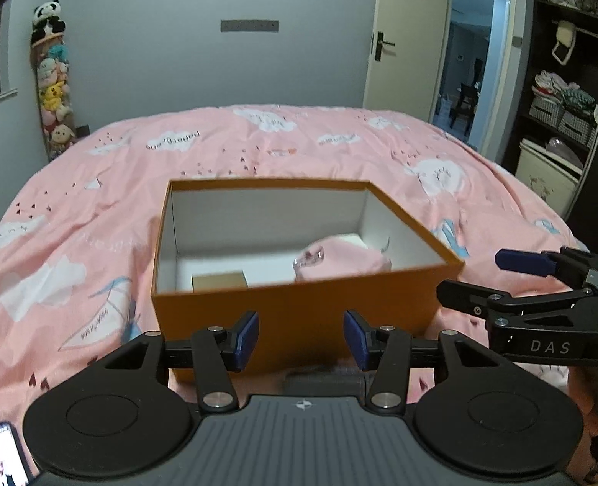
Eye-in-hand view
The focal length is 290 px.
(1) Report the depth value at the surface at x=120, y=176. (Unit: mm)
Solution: 557 millimeters.
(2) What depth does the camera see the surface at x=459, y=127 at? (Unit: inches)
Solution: 148.8 inches.
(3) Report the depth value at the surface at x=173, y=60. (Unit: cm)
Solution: 157.7 centimeters.
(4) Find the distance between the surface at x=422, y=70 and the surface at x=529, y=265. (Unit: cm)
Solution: 260.3 centimeters.
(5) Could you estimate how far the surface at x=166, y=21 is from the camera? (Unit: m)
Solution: 1.376 meters.
